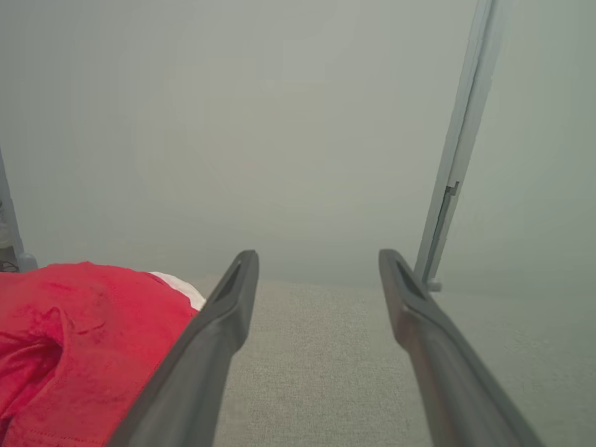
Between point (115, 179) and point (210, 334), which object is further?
point (115, 179)

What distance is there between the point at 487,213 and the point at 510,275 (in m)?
0.205

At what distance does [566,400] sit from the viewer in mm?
270

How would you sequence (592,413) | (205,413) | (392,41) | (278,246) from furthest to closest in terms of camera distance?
1. (278,246)
2. (392,41)
3. (592,413)
4. (205,413)

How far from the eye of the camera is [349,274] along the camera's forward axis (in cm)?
76.0

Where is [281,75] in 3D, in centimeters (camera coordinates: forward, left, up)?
(60.1, 3.2, 29.1)

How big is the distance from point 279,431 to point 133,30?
67.7 cm

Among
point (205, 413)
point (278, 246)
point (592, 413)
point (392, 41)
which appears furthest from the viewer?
point (278, 246)

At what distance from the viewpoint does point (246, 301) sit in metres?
0.089

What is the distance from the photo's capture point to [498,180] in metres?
0.682

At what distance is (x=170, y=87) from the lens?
608mm

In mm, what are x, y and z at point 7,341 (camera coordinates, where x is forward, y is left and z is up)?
(221, 201, -81)

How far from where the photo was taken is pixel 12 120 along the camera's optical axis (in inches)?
24.69

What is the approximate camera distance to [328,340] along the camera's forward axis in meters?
0.342

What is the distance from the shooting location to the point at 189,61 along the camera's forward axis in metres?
0.591

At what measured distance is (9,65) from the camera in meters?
0.589

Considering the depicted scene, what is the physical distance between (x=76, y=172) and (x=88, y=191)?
0.146ft

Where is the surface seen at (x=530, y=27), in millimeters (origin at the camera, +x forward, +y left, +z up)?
(562, -472, 400)

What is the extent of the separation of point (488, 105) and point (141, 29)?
71.0 centimetres

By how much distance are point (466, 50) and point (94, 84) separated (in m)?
0.736

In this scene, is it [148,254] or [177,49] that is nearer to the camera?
[177,49]

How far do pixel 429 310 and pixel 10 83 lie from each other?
839 mm

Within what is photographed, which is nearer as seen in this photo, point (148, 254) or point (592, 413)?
point (592, 413)
